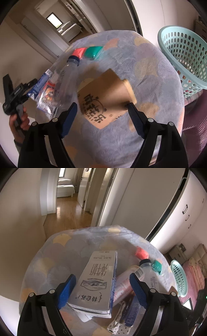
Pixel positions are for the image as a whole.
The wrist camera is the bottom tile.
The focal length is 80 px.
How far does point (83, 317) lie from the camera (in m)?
0.099

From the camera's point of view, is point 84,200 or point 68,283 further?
point 84,200

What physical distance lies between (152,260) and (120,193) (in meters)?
0.879

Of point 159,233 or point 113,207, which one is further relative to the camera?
point 113,207

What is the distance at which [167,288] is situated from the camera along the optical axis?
225 millimetres

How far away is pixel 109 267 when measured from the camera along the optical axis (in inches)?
4.72

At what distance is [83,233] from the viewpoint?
0.840 ft

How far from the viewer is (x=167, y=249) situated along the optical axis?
58.91 inches

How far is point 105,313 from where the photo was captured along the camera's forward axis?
65 millimetres

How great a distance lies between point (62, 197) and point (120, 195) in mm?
3145

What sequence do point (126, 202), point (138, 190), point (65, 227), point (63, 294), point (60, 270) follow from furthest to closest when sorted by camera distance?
1. point (65, 227)
2. point (126, 202)
3. point (138, 190)
4. point (60, 270)
5. point (63, 294)

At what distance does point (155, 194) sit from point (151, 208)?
5.62 inches

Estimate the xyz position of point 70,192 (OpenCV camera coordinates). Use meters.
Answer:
(-1.413, -2.556, 2.474)

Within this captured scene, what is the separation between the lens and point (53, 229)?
1331 mm

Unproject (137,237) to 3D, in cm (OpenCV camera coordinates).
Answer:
(15.4, -6.5, 33.9)

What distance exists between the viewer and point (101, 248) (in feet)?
0.803

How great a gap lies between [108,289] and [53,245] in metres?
0.200
